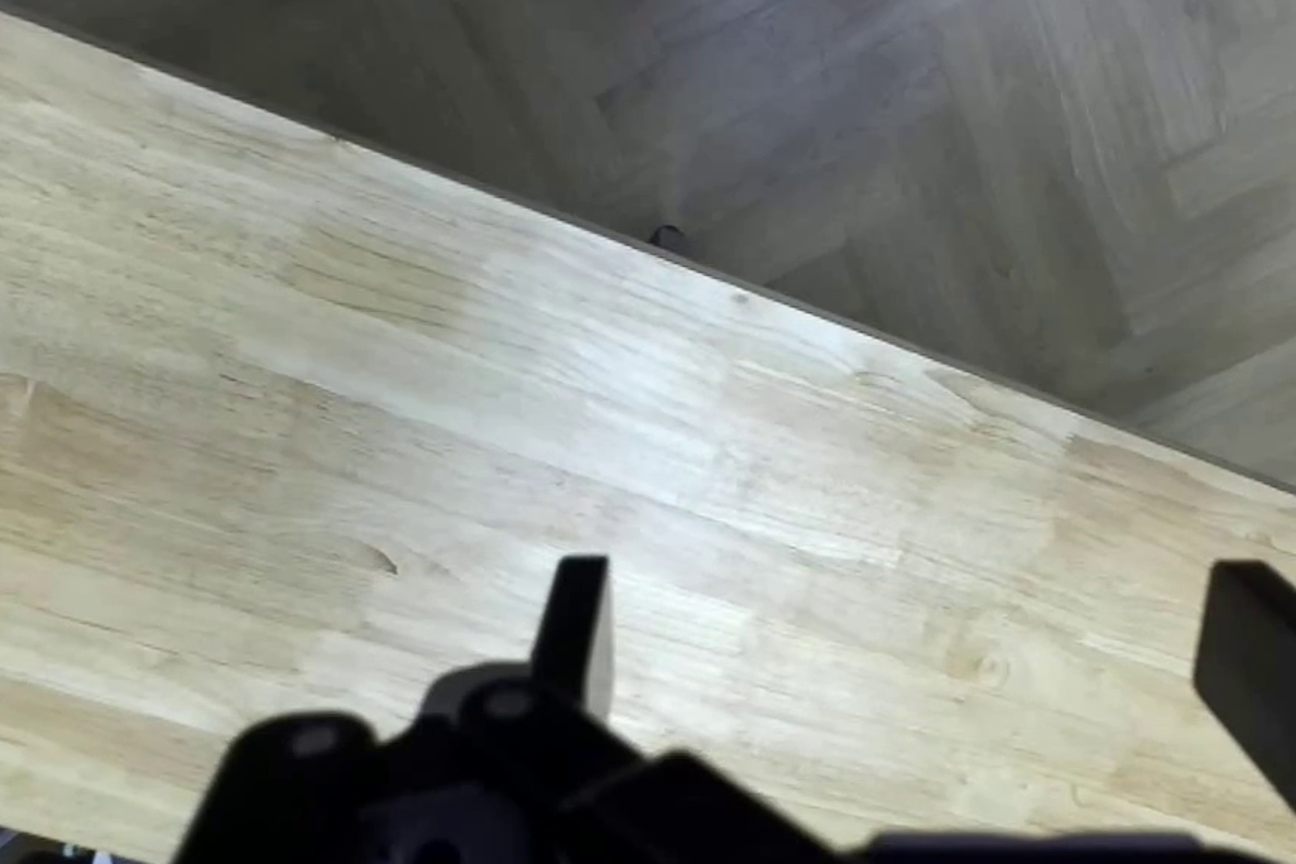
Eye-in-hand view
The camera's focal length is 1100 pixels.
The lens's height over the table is 61 centimetres.
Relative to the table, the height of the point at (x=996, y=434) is 0 centimetres.
